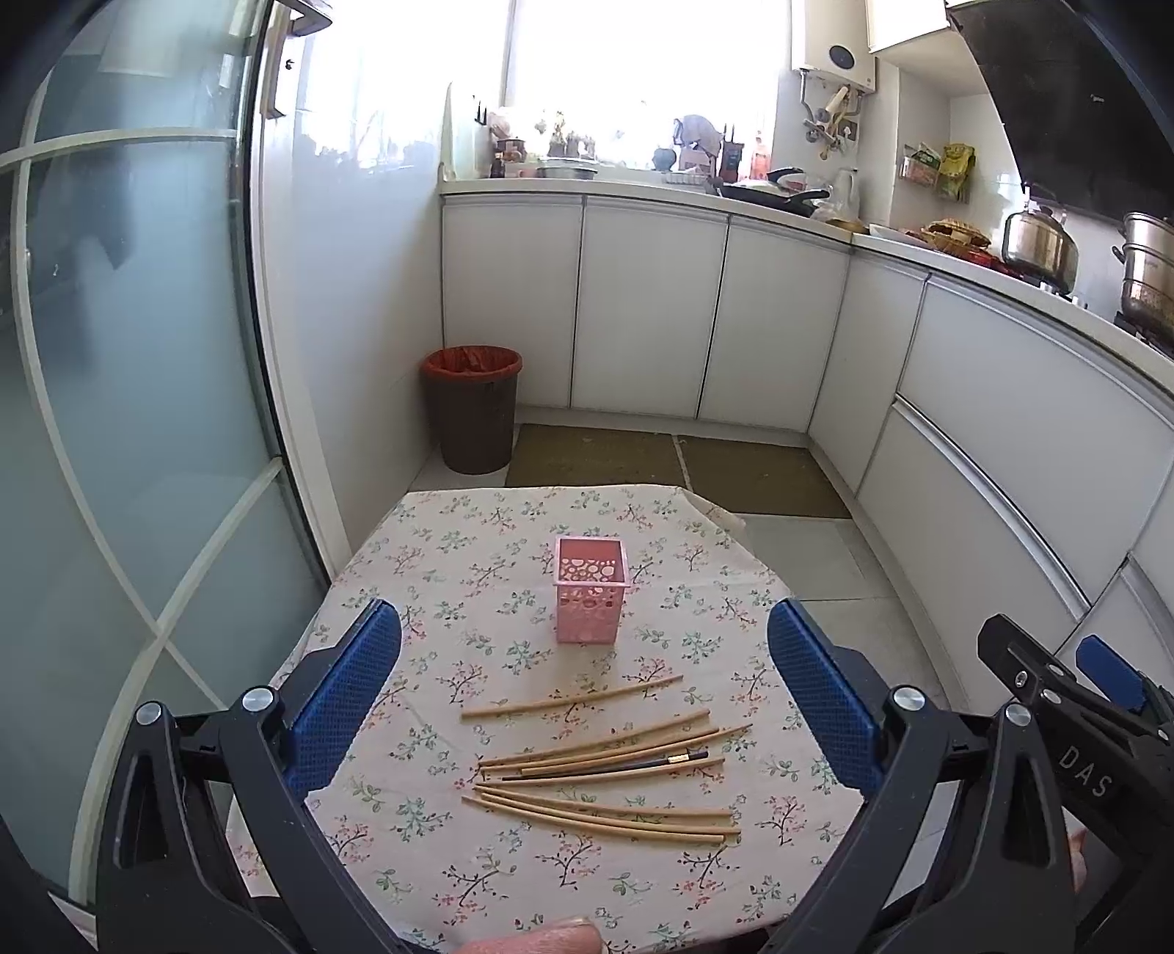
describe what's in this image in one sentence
A gripper with blue pads is over a floral-cloth-covered surface holding a pink perforated holder and some loose chopsticks, in a kitchen with white cabinets.
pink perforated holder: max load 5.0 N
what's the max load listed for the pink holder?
5.0 N
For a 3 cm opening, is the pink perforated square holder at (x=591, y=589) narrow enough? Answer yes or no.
No.
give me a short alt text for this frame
Chopsticks and pink holder on floral cloth
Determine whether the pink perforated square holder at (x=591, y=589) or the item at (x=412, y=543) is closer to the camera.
Going with the pink perforated square holder.
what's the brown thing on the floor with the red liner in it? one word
Bin
